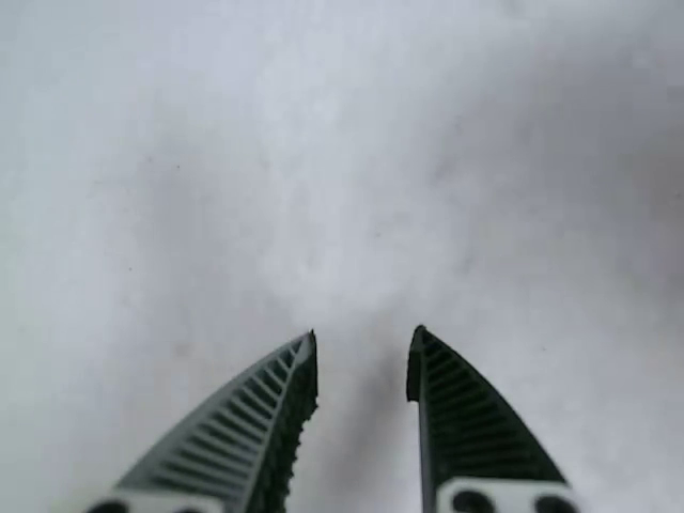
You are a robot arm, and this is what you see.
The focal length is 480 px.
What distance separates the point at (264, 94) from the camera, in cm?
17.4 cm
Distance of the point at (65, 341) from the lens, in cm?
17.6 cm
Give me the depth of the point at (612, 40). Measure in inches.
5.6 in
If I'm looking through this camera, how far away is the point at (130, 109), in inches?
7.5 in
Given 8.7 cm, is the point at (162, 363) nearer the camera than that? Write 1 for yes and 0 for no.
0
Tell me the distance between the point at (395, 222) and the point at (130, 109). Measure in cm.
11.7 cm
